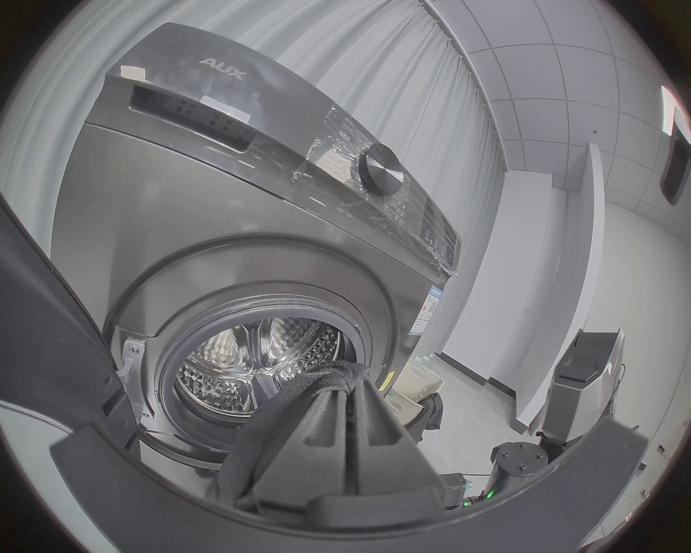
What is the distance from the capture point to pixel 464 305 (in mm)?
2142

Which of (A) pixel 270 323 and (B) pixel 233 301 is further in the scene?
(A) pixel 270 323

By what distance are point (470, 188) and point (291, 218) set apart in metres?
1.923

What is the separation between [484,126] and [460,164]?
931mm

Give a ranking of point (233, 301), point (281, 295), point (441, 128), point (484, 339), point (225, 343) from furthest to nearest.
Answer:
point (484, 339) > point (441, 128) > point (225, 343) > point (281, 295) > point (233, 301)

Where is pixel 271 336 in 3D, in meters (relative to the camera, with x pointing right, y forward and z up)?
(-0.227, 0.536, -0.187)

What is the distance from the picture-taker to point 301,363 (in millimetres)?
575

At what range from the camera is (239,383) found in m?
0.494

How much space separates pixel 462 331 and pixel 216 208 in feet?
8.738

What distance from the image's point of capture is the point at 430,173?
107.0cm

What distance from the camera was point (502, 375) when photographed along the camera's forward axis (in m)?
1.763

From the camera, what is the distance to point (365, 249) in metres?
0.231

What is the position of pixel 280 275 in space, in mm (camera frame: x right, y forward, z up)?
(-70, 194, 1)

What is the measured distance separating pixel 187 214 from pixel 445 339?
2.617 meters

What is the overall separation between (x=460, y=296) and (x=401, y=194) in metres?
2.168

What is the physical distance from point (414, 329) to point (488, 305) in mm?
2301

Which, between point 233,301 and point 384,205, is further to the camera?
point 384,205

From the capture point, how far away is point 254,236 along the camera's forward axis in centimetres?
16.1

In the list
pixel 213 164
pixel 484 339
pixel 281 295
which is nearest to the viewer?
pixel 213 164

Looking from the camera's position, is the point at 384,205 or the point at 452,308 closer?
the point at 384,205

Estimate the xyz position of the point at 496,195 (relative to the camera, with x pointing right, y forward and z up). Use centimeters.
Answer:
(200.2, 192.7, 106.8)

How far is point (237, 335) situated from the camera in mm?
469

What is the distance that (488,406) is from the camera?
1.293m
